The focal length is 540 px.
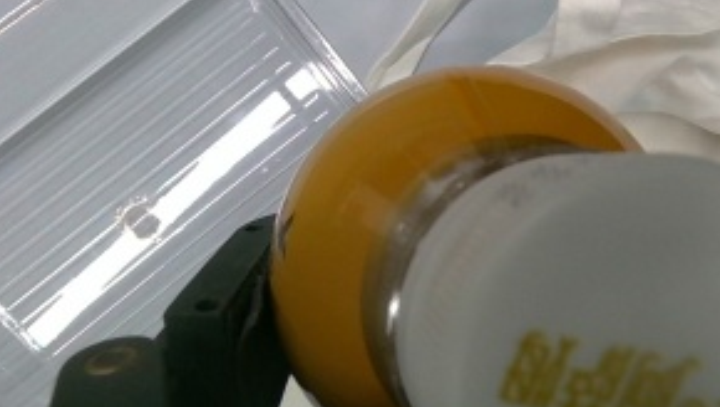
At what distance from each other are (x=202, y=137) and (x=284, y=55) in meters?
0.063

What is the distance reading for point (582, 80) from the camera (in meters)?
0.236

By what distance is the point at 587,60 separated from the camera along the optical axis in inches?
9.22

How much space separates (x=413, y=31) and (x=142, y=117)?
0.497ft

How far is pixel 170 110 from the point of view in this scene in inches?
11.73

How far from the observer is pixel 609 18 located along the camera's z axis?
19.7 centimetres

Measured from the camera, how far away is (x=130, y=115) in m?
0.297

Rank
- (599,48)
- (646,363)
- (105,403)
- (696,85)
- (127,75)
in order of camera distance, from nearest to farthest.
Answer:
1. (646,363)
2. (105,403)
3. (599,48)
4. (696,85)
5. (127,75)

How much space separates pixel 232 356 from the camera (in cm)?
8.4

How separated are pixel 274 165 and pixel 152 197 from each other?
0.067 metres

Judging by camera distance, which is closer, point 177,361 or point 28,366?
point 177,361

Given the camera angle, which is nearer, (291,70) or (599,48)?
(599,48)

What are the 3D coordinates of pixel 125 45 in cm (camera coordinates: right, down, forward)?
(-12.2, -8.3, 29.6)

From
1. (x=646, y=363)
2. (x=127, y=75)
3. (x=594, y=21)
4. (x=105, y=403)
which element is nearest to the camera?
(x=646, y=363)

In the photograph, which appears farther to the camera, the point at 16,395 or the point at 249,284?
the point at 16,395

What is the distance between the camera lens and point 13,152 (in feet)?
0.971

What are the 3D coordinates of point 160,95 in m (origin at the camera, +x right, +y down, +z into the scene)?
(-0.105, -0.057, 0.297)

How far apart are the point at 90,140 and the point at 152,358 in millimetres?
251

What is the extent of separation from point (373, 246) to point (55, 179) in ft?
0.884

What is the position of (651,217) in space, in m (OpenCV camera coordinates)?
(0.028, 0.001, 0.048)

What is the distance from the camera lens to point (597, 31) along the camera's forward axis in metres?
0.202

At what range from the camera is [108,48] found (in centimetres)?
29.5

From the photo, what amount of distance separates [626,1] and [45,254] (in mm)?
323
